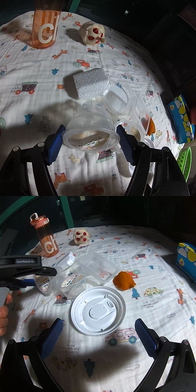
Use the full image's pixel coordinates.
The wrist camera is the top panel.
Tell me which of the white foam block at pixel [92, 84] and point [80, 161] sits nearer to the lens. point [80, 161]
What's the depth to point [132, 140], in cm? 8.1 cm
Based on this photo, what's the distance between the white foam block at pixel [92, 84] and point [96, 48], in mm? 197 mm
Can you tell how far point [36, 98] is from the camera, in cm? 14.0 cm
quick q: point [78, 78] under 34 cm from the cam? yes
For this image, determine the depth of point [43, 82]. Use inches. 6.3 in
